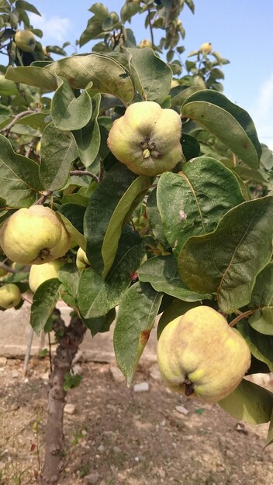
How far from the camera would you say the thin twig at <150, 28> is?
Roughly 1405 millimetres
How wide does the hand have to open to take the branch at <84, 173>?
Roughly 7 millimetres
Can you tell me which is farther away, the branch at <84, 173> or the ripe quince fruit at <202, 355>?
The branch
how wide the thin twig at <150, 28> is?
Roughly 5 millimetres
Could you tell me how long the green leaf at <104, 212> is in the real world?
Roughly 99 millimetres
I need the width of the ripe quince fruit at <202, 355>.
Roughly 79 millimetres
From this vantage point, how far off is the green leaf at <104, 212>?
Roughly 615 millimetres
